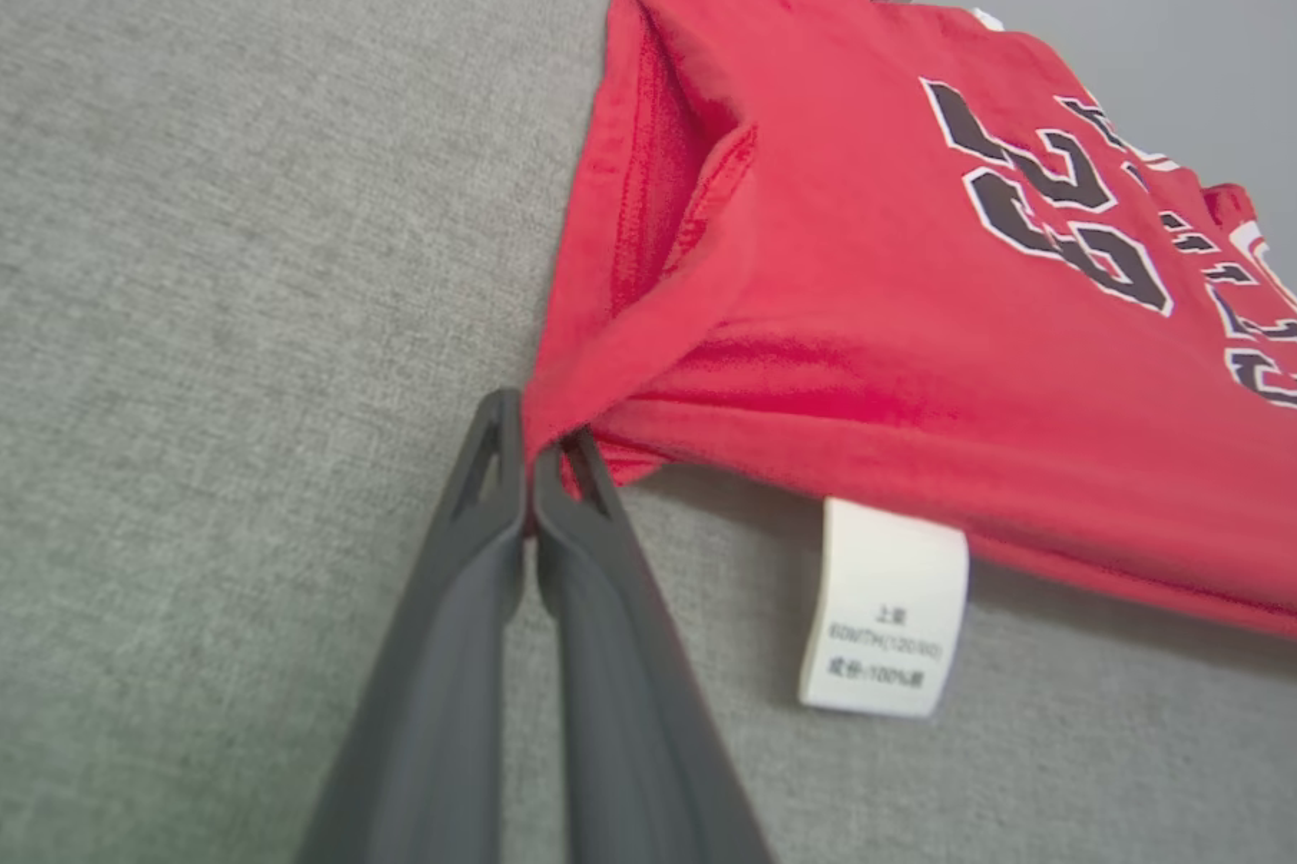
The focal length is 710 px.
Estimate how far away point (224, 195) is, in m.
0.122
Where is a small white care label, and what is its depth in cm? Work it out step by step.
Pixel: (884, 606)
Edges: (872, 713), (899, 516)
Span in pixels = sqrt((899 - 872)^2 + (713 - 516)^2) = 199 px
Real span: about 3.2 cm
Depth = focal length * real span / span in pixels = 710 * 3.2 / 199 = 11.4 cm
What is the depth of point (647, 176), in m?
0.164
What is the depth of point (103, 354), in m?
0.101
